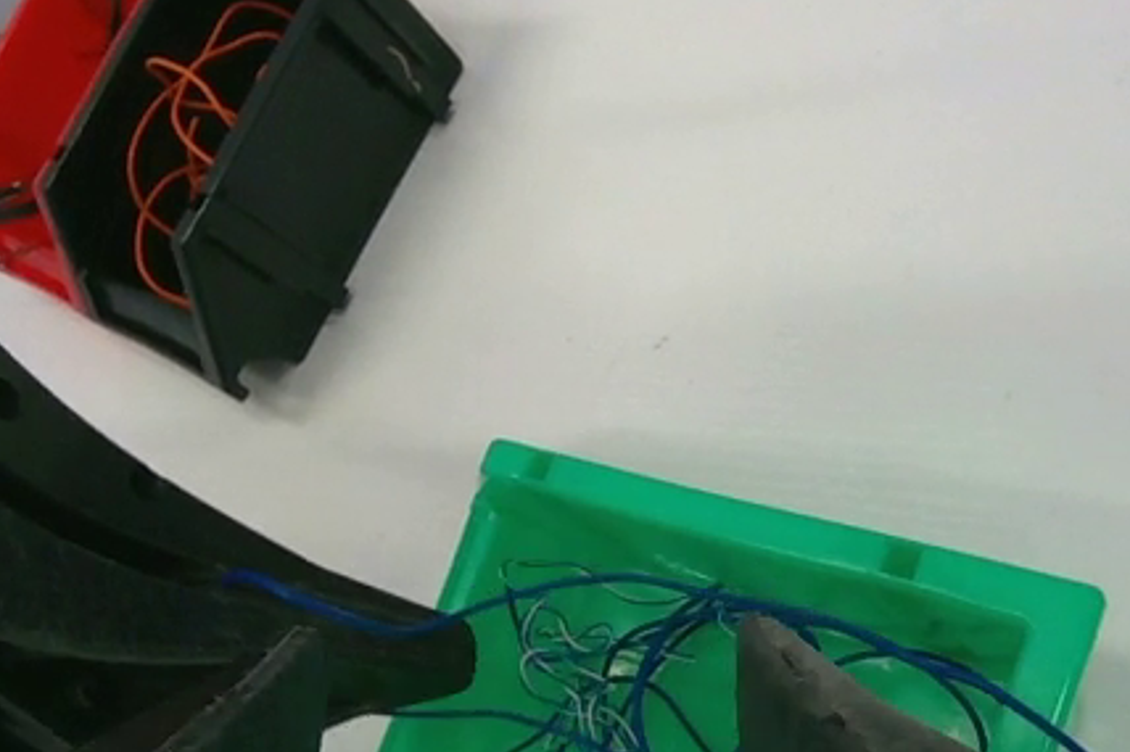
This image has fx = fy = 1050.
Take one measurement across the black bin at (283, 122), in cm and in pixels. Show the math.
Actual size ≈ 13.3 cm
Edge pixels: (112, 47), (389, 202)
Apparent size = √((389 - 112)² + (202 - 47)²) = 317 px
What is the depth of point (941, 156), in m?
0.305
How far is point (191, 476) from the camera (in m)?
0.447
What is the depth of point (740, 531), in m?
0.215
